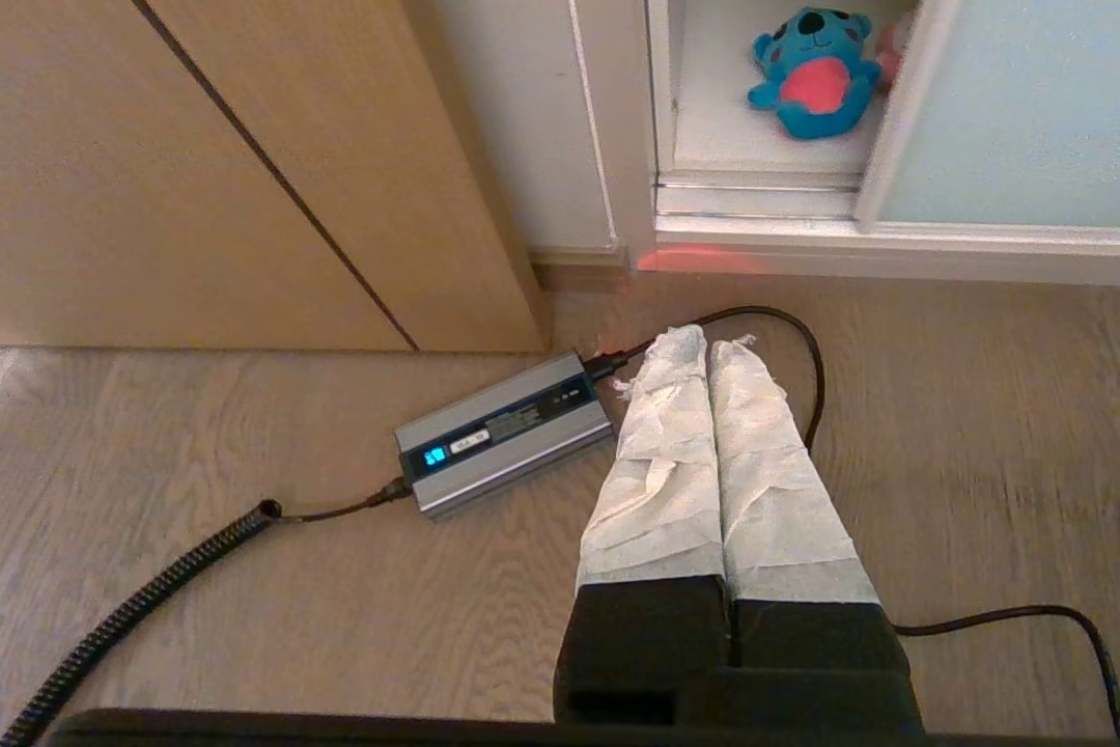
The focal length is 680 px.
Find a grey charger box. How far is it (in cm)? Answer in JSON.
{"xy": [494, 437], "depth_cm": 74.8}
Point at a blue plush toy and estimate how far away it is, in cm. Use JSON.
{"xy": [816, 86], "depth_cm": 79.0}
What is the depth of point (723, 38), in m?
0.93
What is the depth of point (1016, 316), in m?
0.82
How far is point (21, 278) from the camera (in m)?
0.71
